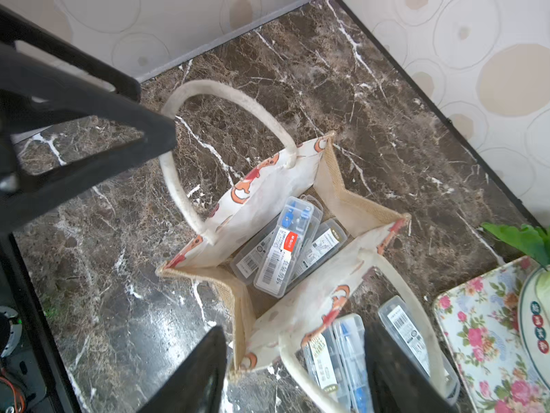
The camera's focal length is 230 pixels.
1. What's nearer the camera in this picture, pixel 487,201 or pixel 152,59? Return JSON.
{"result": "pixel 487,201"}
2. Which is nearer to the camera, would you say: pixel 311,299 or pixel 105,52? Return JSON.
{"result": "pixel 311,299"}
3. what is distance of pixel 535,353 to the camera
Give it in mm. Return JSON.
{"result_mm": 305}
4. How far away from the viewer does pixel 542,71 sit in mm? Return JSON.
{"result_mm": 302}
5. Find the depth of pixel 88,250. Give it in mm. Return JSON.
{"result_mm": 369}
